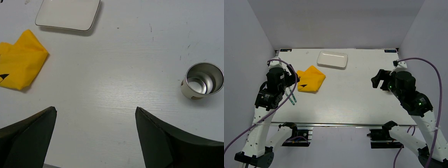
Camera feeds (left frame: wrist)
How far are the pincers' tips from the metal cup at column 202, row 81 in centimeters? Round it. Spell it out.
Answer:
thirty-eight centimetres
